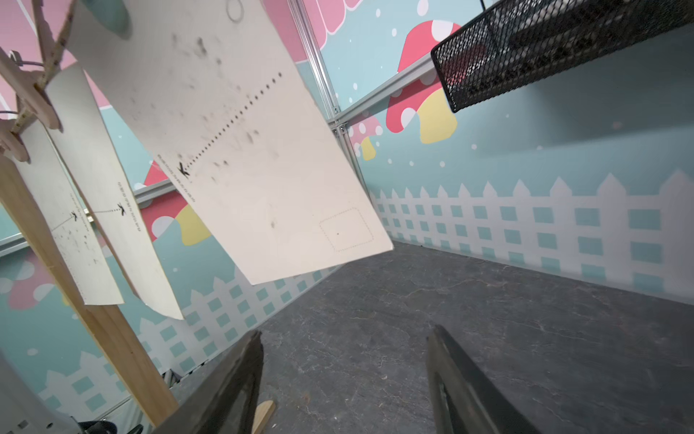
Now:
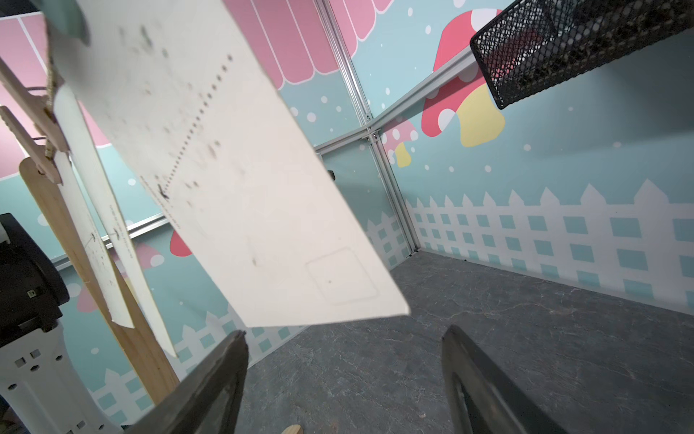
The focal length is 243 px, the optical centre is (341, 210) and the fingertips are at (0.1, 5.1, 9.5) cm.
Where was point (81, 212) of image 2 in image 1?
[58, 191]
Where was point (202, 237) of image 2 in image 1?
[221, 207]
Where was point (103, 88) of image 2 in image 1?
[135, 76]
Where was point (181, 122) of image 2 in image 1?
[223, 114]
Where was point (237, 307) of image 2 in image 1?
[244, 267]
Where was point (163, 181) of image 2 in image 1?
[187, 160]
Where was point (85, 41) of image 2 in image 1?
[123, 36]
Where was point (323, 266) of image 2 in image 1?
[333, 223]
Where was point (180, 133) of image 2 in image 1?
[219, 122]
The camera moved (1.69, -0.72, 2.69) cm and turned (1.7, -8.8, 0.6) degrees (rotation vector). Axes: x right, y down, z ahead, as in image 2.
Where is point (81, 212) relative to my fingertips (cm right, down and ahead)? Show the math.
Match in image 1: (58, 191)
Lens distortion: small
Corrected for the turn = (58, 191) rotated by (-1.7, 8.8, -0.6) degrees = (133, 203)
Disparity in x = 133 - 81 = 52 px
Pixels from centre = 133 - 341 = -208 px
Depth = (focal length · move right - pixels from centre · move ahead) / disparity = (243 · 1.69 - (-208) · 2.69) / 52 = (410.67 - (-559.52)) / 52 = 970.19 / 52 = 18.7 cm
Right of the camera = (x - centre x) · depth / focal length = (81 - 341) · 18.7 / 243 = -20.0 cm
Down from the camera = (y - centre y) · depth / focal length = (212 - 210) · 18.7 / 243 = 0.2 cm
Offset = (right, down, depth) - fingertips = (-20.0, 0.2, 18.7) - (0.1, 5.1, 9.5) = (-20.1, -4.9, 9.2) cm
If I closed now, would that point be between the fingertips? no
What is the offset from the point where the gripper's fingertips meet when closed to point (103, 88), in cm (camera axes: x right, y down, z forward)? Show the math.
Match in image 1: (135, 76)
Lens distortion: small
Corrected for the turn = (135, 76) rotated by (-1.7, 8.8, -0.6) degrees = (193, 100)
Disparity in x = 193 - 103 = 90 px
Pixels from centre = 193 - 341 = -148 px
Depth = (focal length · move right - pixels from centre · move ahead) / disparity = (243 · 1.69 - (-148) · 2.69) / 90 = (410.67 - (-398.12)) / 90 = 808.79 / 90 = 9.0 cm
Right of the camera ≈ -8.8 cm
Down from the camera ≈ -4.2 cm
Offset = (right, down, depth) - fingertips = (-8.8, -4.2, 9.0) - (0.1, 5.1, 9.5) = (-8.9, -9.3, -0.5) cm
If I closed now, would that point be between the fingertips? no
